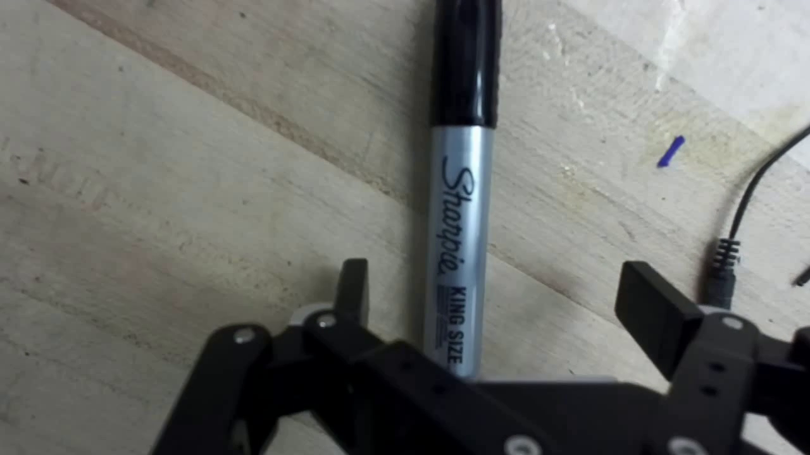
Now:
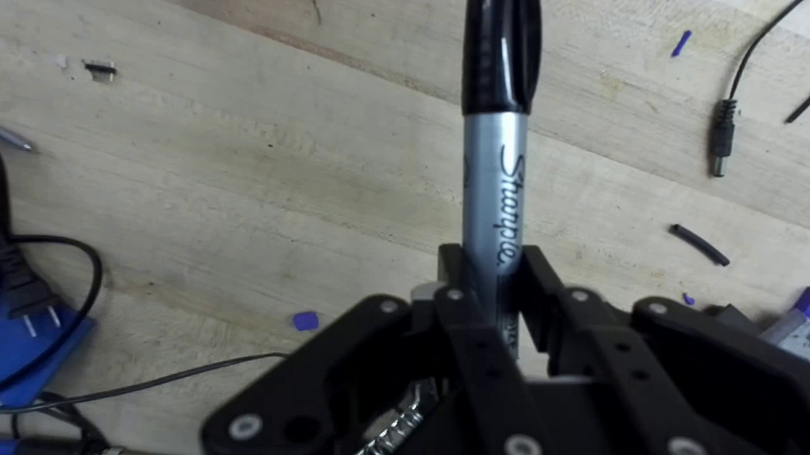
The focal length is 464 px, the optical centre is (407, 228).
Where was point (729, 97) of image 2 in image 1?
[729, 236]
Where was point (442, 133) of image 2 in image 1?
[322, 213]
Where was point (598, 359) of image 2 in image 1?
on the gripper
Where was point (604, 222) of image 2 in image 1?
hidden
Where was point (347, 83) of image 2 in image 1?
[181, 107]
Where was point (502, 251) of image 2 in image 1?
moved
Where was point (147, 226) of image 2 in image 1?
out of view
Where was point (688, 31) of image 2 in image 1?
[680, 138]
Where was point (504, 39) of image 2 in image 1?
moved
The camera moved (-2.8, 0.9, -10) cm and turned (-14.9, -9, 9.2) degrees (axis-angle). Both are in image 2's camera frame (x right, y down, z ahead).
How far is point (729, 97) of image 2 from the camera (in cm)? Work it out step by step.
Match in image 1: (729, 236)
Lens distortion: small
Without the rotation = (729, 236) rotated by (14.9, 9, -9.2) degrees = (858, 36)
Parallax in x = 858 - 729 = 129 px
Pixels from centre = 858 - 407 = 451 px
Depth = (focal length * move right - pixels from centre * move ahead) / parallax = (464 * (-2.8) - 451 * (-10)) / 129 = (-1299.2 - (-4510)) / 129 = 3210.8 / 129 = 24.9 cm
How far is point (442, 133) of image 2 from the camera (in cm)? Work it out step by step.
Match in image 1: (322, 213)
Lens distortion: small
Without the rotation = (322, 213) rotated by (14.9, 9, -9.2) degrees = (383, 98)
Parallax in x = 383 - 442 = -59 px
Pixels from centre = 383 - 407 = -24 px
Depth = (focal length * move right - pixels from centre * move ahead) / parallax = (464 * (-2.8) - (-24) * (-10)) / (-59) = (-1299.2 - 240) / (-59) = -1539.2 / (-59) = 26.1 cm
